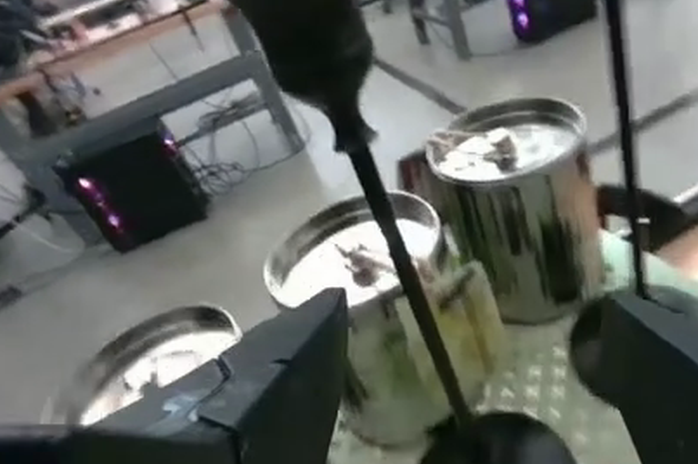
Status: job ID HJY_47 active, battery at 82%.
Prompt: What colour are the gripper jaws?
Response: Black

Prompt: Is the robot's tool lined up with the spot at (x=420, y=307), allowing 1 cm of error? (yes/no)
Response: No

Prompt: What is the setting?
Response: A workshop or lab

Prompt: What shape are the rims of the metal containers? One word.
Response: Round

Prompt: What is the remaining forward travel for the fingers to reach the spot at (x=420, y=307), in centimeters?
Response: 5.0 cm along the approach axis.

Prompt: Left of the end effector or right of it, where's the silver cups at (x=522, y=208)?
Response: From what I can see, right.

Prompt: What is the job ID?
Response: The job ID is HJY_47.

